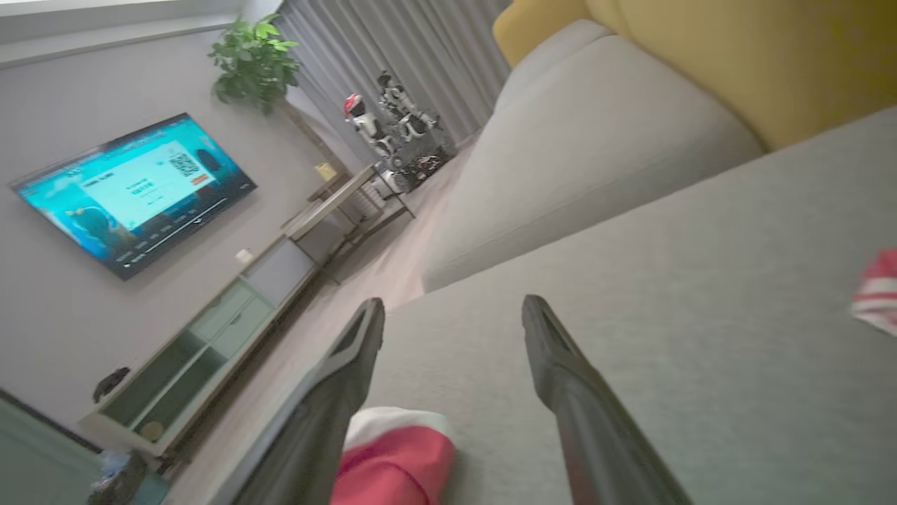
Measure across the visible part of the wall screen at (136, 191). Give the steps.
Physical size ≈ 73.7 cm
Edges: (104, 145), (174, 244)
Size in pixels = √((174 - 104)² + (244 - 145)²) = 121 px
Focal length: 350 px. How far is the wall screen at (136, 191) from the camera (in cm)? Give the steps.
Depth = focal length × physical size / size in pixels = 350 × 73.7 / 121 = 213.2 cm
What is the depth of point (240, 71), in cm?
281.3
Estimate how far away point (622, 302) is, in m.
0.24
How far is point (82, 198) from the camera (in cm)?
186.8
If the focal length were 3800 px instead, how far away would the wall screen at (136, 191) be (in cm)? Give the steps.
Depth = focal length × physical size / size in pixels = 3800 × 73.7 / 121 = 2314.5 cm
